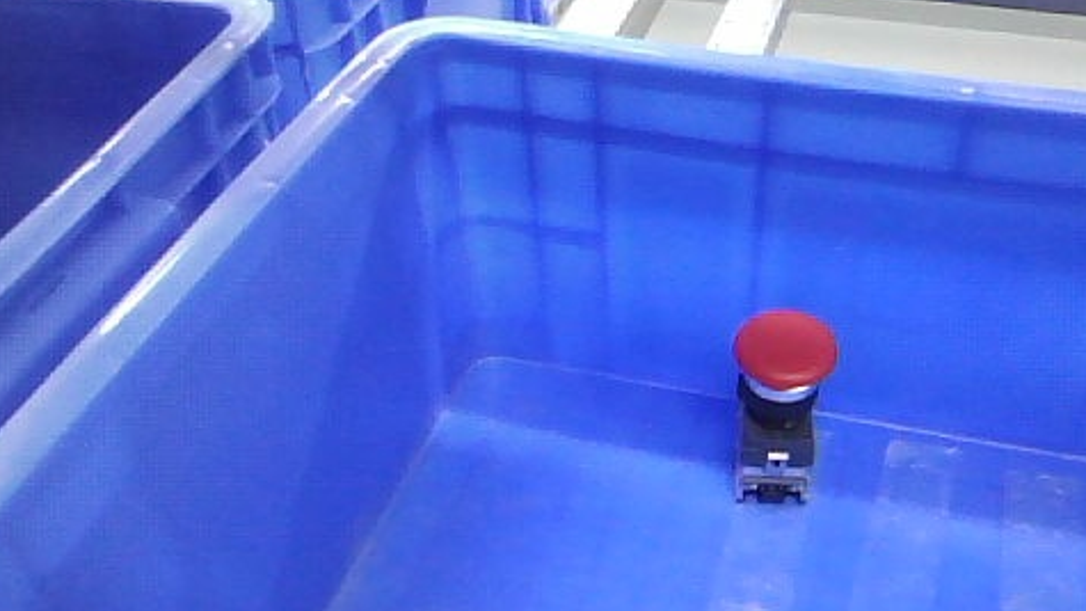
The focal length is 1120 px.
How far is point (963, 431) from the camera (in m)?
0.48
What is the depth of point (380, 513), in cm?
46.0
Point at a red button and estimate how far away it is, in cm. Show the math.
Position in the image: (785, 348)
Edges: (735, 351), (837, 351)
Span in pixels = 837 - 735 = 102 px
Physical span ~ 3.8 cm
Depth = focal length * physical span / span in pixels = 1120 * 3.8 / 102 = 41.7 cm
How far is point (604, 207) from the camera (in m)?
0.45
